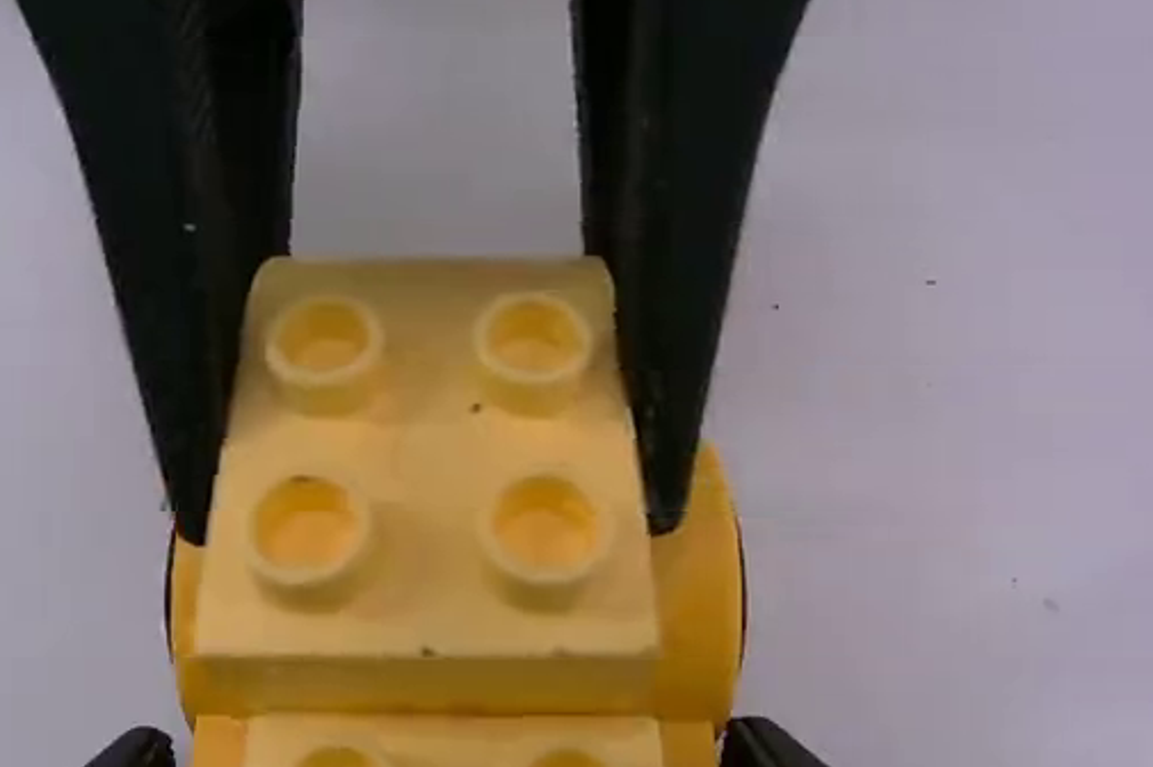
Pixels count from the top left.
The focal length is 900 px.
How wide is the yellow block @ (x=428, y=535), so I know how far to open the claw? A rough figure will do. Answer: 32mm
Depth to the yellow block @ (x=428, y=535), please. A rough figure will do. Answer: 66mm
